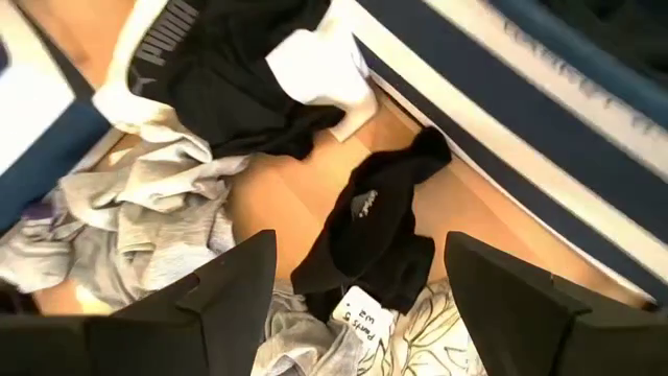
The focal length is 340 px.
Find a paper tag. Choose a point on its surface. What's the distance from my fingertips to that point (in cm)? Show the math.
Where the fingertips would meet: at (366, 247), depth ≈ 10.9 cm
Paper tag: at (360, 312), depth ≈ 31.2 cm
Ahead = object depth - fingertip depth = 31.2 - 10.9 = 20.3 cm
Right of the fingertips ≈ 1.5 cm
Down from the fingertips ≈ 9.5 cm
Total distance = √(ahead² + right² + down²) = √(20.3² + 1.5² + 9.5²) = 22.5 cm
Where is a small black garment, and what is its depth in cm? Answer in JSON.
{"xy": [370, 254], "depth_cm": 27.7}
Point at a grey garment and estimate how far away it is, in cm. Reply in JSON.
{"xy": [311, 358], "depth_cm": 29.5}
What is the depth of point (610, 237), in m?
0.213
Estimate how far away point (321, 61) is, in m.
0.328
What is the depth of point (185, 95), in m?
0.319
